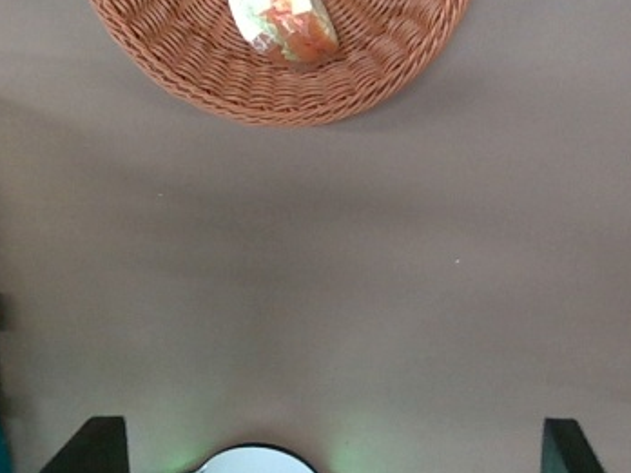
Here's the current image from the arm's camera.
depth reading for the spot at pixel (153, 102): 61.8 cm
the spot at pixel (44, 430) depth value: 79.8 cm
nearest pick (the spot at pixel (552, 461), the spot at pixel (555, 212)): the spot at pixel (552, 461)
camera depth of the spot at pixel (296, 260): 66.4 cm
